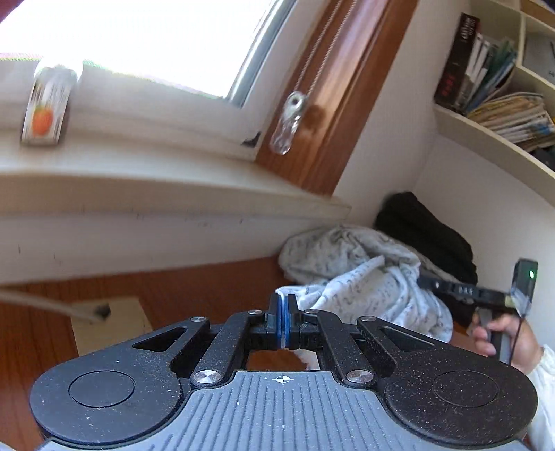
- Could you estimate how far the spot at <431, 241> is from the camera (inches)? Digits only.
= 23.7
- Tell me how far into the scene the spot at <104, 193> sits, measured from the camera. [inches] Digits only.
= 5.6
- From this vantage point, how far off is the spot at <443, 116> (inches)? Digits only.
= 23.5
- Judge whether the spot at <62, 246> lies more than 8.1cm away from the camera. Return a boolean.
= True
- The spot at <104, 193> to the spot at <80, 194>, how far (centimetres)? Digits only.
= 1.8
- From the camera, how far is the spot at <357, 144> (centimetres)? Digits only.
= 41.4
